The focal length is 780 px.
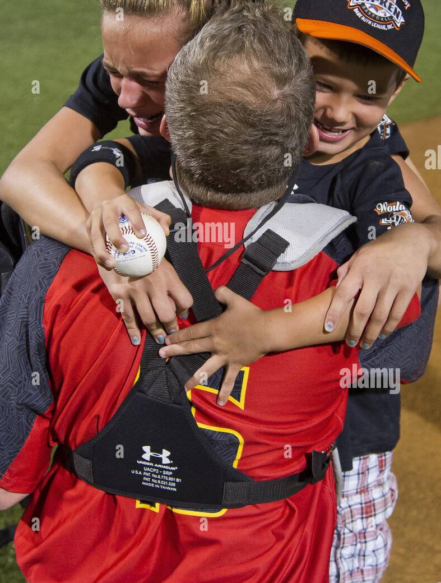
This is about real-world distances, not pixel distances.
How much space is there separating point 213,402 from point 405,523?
223cm

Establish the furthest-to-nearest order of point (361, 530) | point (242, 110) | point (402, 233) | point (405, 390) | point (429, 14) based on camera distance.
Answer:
point (429, 14) → point (405, 390) → point (361, 530) → point (402, 233) → point (242, 110)

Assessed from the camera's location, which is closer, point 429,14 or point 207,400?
point 207,400

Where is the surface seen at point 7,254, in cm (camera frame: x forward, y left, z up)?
(225, 62, 11)

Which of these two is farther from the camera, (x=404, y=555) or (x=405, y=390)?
(x=405, y=390)

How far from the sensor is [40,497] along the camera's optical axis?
1.73m

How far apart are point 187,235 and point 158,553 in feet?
2.16

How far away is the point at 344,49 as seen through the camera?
2122mm

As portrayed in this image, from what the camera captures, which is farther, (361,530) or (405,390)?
(405,390)

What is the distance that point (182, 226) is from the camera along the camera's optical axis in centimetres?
146

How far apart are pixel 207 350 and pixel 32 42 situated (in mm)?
6760

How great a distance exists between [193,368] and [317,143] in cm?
55

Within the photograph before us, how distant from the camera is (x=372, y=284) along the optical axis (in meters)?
1.56

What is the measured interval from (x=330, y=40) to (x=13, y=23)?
6.53 m

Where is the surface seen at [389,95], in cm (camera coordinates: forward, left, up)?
(219, -48, 56)

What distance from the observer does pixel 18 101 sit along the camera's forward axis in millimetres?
6402

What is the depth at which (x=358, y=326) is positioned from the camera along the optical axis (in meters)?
1.53

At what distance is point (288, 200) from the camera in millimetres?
1565

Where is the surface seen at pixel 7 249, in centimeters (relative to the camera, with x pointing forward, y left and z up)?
(231, 64, 13)

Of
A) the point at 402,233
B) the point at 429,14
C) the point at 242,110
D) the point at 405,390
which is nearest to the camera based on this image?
the point at 242,110

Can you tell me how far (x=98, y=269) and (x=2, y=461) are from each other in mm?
475

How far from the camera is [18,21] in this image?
7.88 meters

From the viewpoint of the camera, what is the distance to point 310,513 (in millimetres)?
1712
